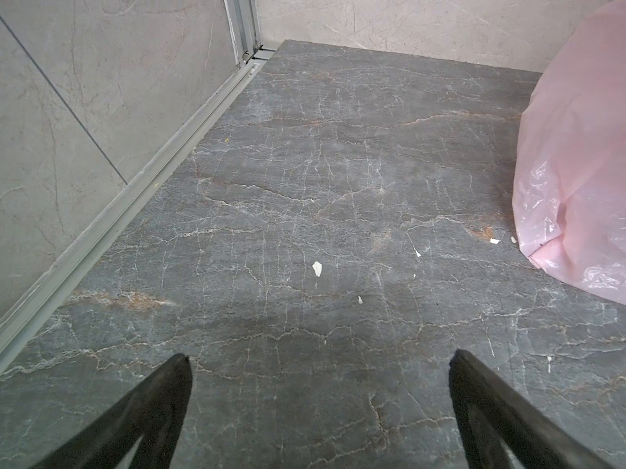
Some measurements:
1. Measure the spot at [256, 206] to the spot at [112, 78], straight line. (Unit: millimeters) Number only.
192
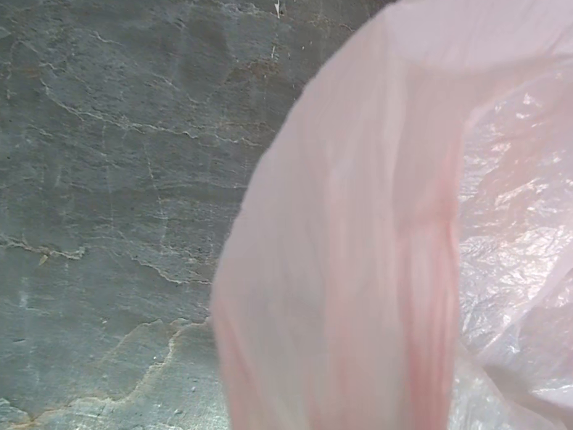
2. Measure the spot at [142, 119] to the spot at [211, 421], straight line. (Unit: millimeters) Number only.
133
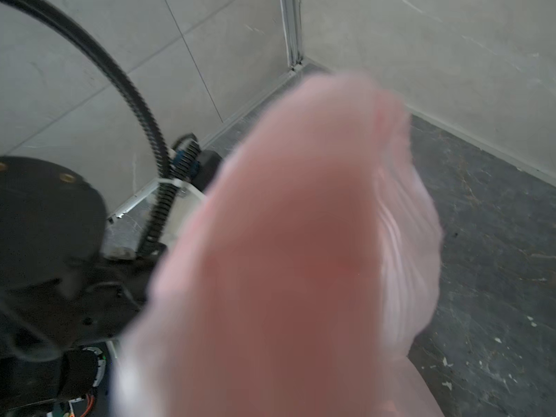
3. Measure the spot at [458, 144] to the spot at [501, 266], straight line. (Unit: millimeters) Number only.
221
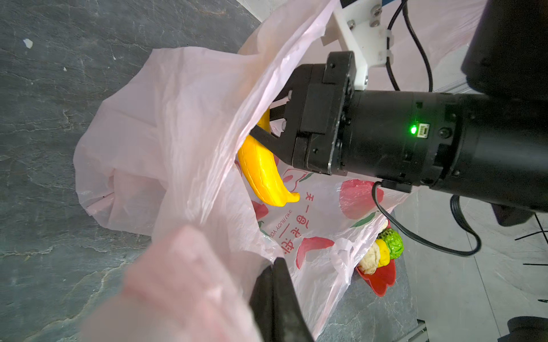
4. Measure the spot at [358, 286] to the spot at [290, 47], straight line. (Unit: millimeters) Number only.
526
